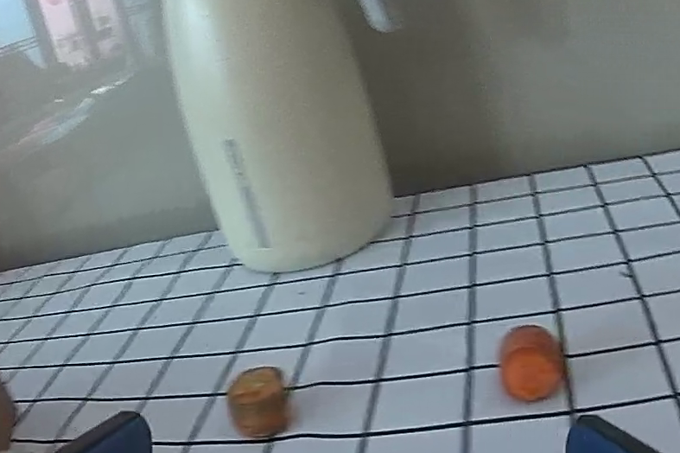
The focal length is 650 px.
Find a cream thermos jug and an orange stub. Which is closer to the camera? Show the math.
Cream thermos jug: pixel (268, 79), depth: about 39.7 cm
Orange stub: pixel (531, 357), depth: about 26.8 cm
Comparison: 26.8 < 39.7
Answer: orange stub
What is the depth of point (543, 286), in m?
0.36
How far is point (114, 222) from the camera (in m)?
0.63
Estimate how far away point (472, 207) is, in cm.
47.6
